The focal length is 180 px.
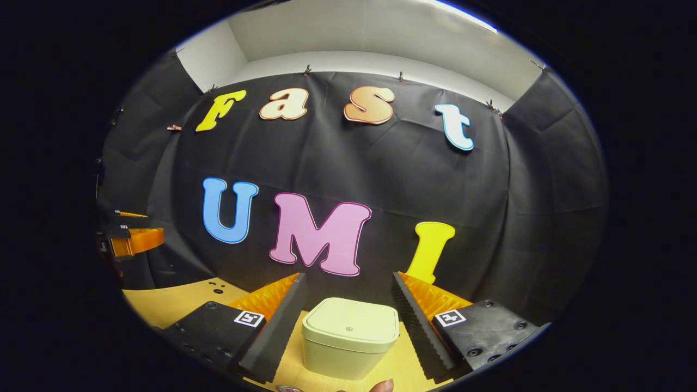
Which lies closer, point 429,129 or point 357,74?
point 429,129

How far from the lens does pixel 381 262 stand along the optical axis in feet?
1.925

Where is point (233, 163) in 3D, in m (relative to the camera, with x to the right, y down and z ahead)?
(-0.496, -0.184, 0.611)

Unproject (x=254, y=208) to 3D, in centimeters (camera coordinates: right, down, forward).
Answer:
(-37.1, 3.1, 60.9)

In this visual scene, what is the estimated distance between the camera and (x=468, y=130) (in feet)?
1.967

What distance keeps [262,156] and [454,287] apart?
1023mm

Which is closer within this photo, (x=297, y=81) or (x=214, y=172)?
(x=214, y=172)

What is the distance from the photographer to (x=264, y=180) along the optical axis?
61.1cm

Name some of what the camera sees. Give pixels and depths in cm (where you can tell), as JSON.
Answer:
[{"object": "garbage bin", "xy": [350, 337]}, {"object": "wall", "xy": [381, 180], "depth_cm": 59.6}]

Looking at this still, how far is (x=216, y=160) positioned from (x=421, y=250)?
0.929 metres

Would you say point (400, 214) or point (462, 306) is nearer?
point (462, 306)

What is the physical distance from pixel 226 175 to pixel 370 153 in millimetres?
607

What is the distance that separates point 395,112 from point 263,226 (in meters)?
0.749

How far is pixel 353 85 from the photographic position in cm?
65.3

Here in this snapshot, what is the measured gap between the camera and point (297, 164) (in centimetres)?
61.3

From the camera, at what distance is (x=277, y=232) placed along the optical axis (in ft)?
1.994

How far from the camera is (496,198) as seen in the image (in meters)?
0.555

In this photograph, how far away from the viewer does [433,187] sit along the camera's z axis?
1.903ft
